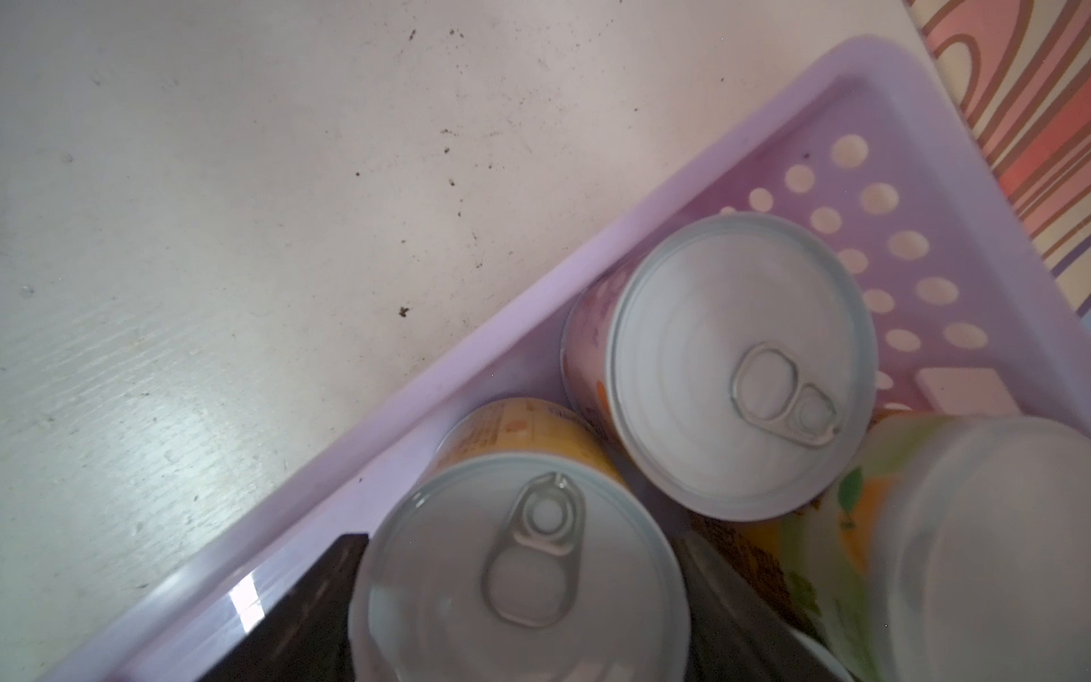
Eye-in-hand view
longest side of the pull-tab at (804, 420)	2.9 centimeters
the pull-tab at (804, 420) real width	1.8 centimeters
